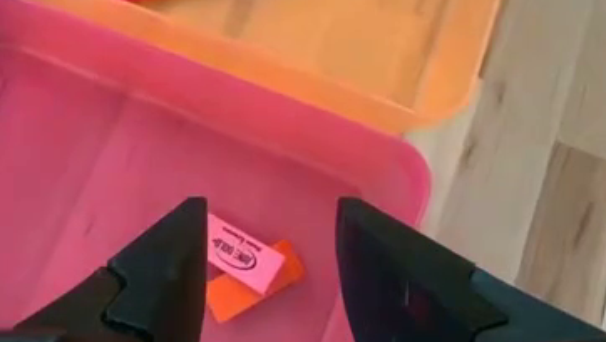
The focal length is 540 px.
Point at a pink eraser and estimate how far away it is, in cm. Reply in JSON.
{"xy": [240, 253], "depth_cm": 26.2}
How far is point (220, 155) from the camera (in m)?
0.29
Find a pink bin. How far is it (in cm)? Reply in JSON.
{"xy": [20, 133], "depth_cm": 29.7}
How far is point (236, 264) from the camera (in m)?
0.26
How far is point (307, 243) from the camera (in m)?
0.28
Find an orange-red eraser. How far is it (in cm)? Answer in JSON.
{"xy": [233, 299], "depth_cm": 26.2}
